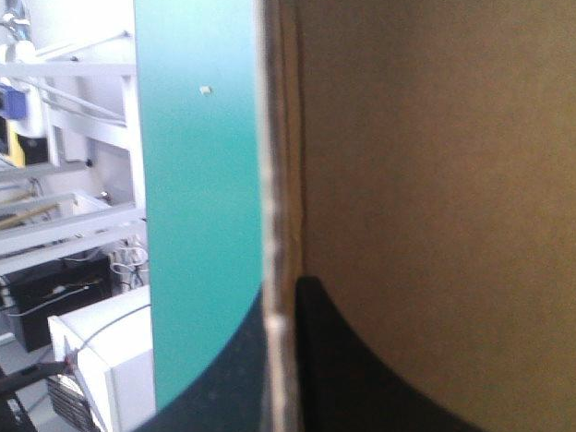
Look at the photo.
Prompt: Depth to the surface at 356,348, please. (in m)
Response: 0.084 metres

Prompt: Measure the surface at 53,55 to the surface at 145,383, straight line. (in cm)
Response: 180.2 centimetres

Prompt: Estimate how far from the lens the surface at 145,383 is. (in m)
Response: 1.595 metres

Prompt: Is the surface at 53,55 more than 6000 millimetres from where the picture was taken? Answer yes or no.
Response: no

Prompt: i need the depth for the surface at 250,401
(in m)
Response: 0.068 metres

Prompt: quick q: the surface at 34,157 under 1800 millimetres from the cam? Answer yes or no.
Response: no

